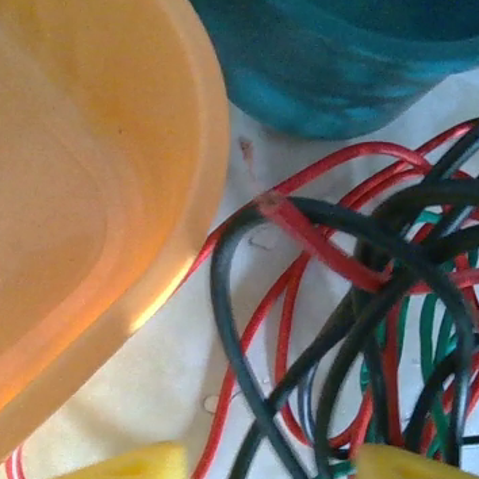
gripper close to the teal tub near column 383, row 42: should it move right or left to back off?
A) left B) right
A) left
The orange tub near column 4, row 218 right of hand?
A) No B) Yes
A) No
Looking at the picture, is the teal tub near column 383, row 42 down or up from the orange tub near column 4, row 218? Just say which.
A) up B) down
A) up
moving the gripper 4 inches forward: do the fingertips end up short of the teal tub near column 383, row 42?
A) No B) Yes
A) No
